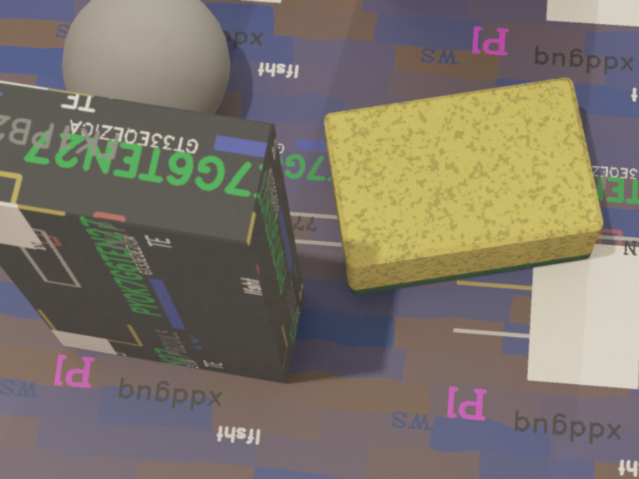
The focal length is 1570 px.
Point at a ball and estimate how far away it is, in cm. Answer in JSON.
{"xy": [148, 53], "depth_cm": 59.5}
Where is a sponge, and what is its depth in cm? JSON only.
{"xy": [462, 185], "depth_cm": 60.0}
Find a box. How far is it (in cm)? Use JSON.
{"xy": [149, 230], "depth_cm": 45.3}
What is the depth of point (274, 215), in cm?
49.5
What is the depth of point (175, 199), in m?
0.453
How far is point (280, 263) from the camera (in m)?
0.534
